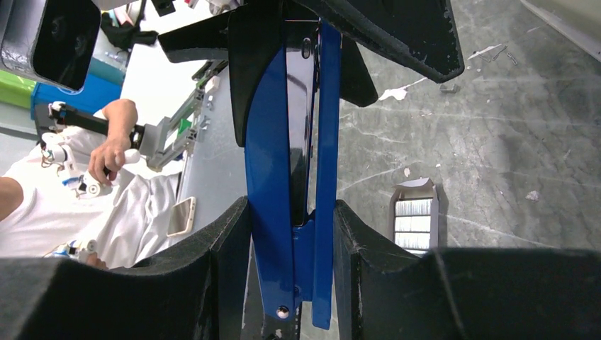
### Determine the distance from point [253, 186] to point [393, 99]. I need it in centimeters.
around 20.8 cm

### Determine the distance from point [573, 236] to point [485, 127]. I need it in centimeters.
around 8.7 cm

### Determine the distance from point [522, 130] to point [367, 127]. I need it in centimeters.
around 14.2 cm

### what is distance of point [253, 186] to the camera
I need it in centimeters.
around 13.9 cm

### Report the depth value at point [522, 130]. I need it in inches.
around 7.9 in

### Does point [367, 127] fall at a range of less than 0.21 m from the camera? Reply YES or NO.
NO

